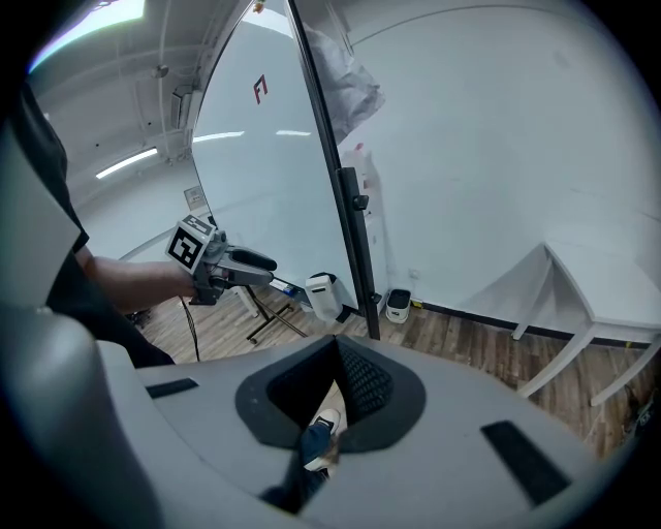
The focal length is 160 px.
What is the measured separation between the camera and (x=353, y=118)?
20.3 cm

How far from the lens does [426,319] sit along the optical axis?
1.197 metres

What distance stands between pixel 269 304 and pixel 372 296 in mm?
1917

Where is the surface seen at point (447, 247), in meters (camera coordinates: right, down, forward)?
(0.796, -0.093, 0.948)

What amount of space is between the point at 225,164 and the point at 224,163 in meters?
0.012

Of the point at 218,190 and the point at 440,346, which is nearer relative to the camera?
the point at 218,190

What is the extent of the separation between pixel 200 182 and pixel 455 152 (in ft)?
5.622

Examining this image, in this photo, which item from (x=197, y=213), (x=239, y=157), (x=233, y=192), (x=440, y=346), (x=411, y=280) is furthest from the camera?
(x=197, y=213)

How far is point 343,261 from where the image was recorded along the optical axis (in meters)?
0.335

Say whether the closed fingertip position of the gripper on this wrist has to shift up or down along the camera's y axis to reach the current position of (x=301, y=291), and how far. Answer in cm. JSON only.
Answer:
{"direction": "down", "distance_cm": 5.6}

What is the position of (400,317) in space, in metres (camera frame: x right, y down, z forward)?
(0.556, 0.477, 1.206)

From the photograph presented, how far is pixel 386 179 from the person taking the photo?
3.266 ft

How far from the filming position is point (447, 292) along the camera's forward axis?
1.090 metres

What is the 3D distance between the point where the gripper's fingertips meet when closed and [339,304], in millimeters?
297

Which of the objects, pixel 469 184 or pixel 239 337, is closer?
pixel 469 184

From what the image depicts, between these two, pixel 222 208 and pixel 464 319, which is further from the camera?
pixel 464 319

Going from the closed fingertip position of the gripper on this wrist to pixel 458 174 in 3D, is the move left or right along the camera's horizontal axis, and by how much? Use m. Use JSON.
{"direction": "right", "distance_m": 0.734}

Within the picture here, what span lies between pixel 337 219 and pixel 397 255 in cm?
109.5

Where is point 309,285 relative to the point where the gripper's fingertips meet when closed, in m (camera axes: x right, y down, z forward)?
(-0.049, 0.004, 0.243)

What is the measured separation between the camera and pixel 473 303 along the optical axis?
0.964 m

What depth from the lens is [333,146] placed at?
0.220 meters

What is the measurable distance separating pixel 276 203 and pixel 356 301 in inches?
12.89

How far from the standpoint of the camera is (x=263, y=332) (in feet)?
5.041

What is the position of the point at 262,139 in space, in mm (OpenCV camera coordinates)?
(-169, -289, 299)

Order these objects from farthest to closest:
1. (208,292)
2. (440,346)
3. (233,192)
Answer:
(440,346) > (233,192) > (208,292)

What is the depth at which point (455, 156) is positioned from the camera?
656 mm

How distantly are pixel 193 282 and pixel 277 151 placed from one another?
0.316 m
